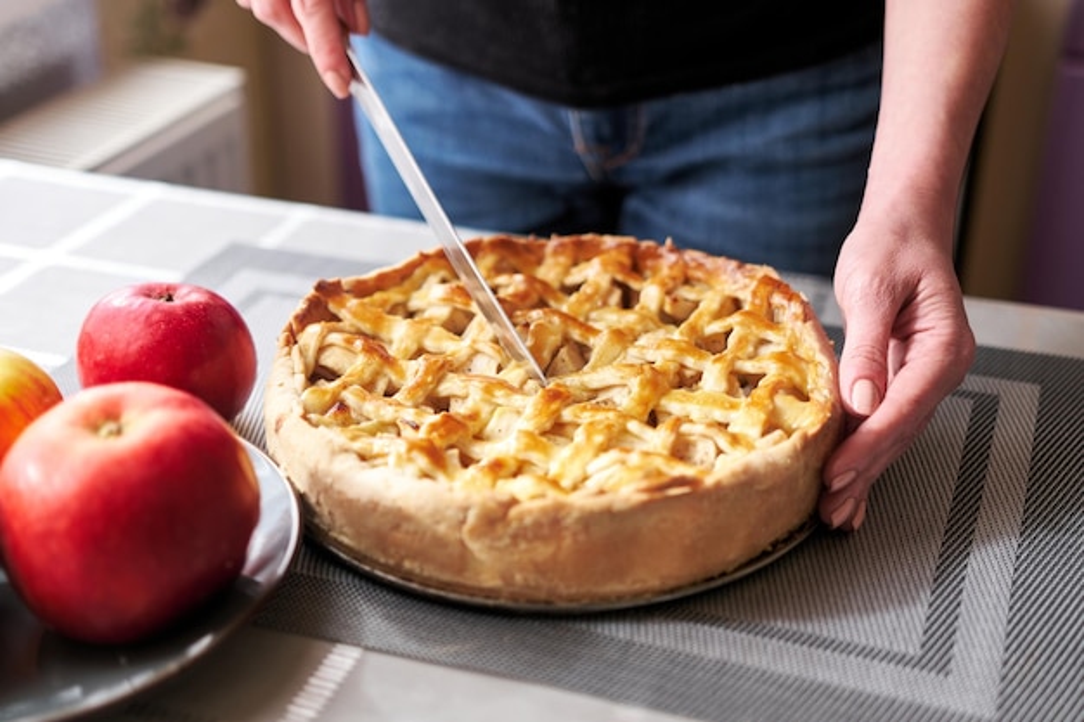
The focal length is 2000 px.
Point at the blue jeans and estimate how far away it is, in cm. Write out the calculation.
Location: (639, 156)
Edge pixels: (359, 135), (863, 172)
Size in pixels = sqrt((863 - 359)^2 + (172 - 135)^2) = 505 px
True size ≈ 31.4 cm
Depth = focal length * true size / size in pixels = 2000 * 31.4 / 505 = 124.4 cm
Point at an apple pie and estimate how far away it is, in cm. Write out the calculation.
Location: (577, 449)
Edge pixels: (265, 423), (837, 412)
Size in pixels = sqrt((837 - 265)^2 + (423 - 412)^2) = 572 px
True size ≈ 25.7 cm
Depth = focal length * true size / size in pixels = 2000 * 25.7 / 572 = 89.9 cm
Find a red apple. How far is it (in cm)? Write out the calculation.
Location: (170, 343)
Edge pixels: (83, 324), (255, 361)
Size in pixels = sqrt((255 - 83)^2 + (361 - 324)^2) = 176 px
True size ≈ 8.2 cm
Depth = focal length * true size / size in pixels = 2000 * 8.2 / 176 = 93.2 cm
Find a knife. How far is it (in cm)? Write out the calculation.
Location: (440, 220)
Edge pixels: (347, 47), (541, 383)
Size in pixels = sqrt((541 - 347)^2 + (383 - 47)^2) = 388 px
True size ≈ 19.2 cm
Depth = focal length * true size / size in pixels = 2000 * 19.2 / 388 = 99.0 cm
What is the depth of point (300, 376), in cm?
93.2
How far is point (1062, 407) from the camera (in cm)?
101.6
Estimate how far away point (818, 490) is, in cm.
90.1
